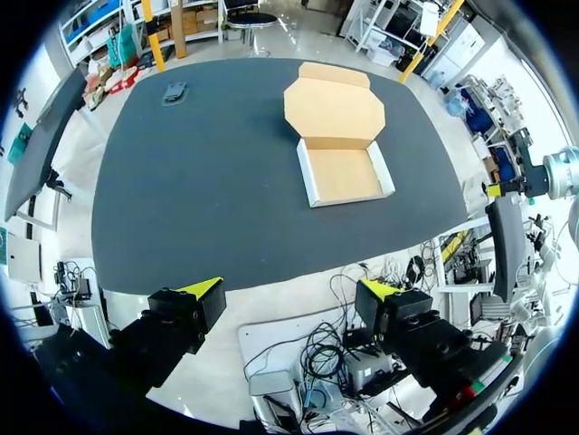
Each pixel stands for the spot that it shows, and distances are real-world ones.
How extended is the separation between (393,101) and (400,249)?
1.851 ft

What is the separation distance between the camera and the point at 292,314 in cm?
96.8

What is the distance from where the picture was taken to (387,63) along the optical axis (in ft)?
6.812

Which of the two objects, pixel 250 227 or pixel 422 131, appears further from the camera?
pixel 422 131

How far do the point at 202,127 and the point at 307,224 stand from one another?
33.0 centimetres

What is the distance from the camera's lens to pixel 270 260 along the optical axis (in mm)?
340

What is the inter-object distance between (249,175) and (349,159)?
23.8cm

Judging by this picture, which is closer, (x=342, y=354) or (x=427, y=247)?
(x=342, y=354)

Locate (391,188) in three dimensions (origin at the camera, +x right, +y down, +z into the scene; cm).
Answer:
(22.8, -5.4, 39.1)

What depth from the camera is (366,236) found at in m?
0.389

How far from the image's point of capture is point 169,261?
0.985ft

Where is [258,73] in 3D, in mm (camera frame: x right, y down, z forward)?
(-102, -428, 472)

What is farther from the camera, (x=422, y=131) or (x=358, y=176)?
(x=422, y=131)

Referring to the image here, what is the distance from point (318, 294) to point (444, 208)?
0.803 metres

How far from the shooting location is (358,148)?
441 mm

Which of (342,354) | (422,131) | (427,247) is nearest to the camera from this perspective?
(422,131)

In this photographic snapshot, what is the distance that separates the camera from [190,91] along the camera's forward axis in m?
0.413

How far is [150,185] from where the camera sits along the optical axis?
0.328 m

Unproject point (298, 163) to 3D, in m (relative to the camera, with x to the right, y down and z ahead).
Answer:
(0.017, -0.105, 0.402)

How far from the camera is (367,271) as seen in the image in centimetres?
112.9

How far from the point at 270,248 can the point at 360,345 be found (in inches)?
40.54

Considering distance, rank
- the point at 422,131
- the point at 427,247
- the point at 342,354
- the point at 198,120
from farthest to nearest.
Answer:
the point at 427,247, the point at 342,354, the point at 422,131, the point at 198,120

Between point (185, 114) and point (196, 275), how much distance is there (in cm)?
38.7
